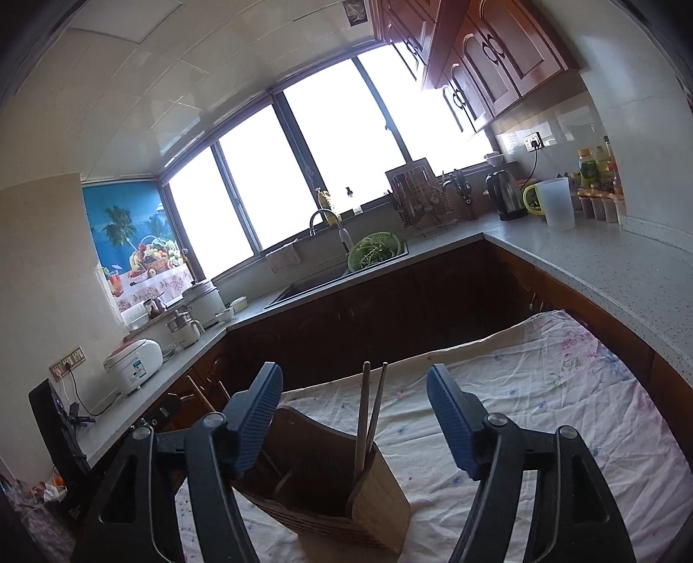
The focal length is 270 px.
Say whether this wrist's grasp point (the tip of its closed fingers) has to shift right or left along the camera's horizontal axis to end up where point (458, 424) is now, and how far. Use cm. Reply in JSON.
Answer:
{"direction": "right", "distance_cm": 3.6}

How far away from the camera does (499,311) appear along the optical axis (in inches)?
44.22

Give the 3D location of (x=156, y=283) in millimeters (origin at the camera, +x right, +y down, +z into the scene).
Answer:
(-1536, -105, 1679)

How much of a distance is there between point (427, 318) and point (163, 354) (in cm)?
152.0

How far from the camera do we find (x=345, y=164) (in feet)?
5.601

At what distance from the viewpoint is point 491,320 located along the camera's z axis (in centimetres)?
114.7

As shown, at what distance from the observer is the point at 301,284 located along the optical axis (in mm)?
1693

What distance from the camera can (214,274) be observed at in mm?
2176

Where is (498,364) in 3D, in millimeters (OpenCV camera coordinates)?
(242, 112, 384)

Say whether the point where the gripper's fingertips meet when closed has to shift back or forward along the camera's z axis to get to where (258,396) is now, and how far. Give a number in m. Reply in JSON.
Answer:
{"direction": "back", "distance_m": 0.035}

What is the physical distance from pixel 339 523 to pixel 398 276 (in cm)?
106.3

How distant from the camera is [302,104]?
159.3 cm

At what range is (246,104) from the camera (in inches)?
62.59

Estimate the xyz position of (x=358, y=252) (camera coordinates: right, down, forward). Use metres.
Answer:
(0.034, -0.250, 1.473)

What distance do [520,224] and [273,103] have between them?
6.204 ft

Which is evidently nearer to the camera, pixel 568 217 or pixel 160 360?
pixel 568 217

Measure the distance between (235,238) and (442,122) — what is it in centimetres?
182.8

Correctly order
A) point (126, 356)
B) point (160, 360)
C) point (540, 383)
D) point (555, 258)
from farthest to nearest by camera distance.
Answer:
1. point (160, 360)
2. point (126, 356)
3. point (555, 258)
4. point (540, 383)

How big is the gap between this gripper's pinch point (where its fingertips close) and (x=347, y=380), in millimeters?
403

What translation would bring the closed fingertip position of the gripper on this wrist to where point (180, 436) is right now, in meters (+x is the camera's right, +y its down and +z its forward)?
(-0.061, 0.012, -0.060)

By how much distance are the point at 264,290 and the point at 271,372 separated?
1.909m

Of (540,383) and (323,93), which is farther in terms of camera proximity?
(323,93)

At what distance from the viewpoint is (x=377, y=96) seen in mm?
1487

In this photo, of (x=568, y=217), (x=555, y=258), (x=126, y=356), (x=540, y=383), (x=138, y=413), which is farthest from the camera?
(x=126, y=356)

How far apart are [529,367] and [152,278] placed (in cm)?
226.7

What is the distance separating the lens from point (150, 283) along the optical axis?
1.623 m

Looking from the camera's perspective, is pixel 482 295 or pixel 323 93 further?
pixel 323 93
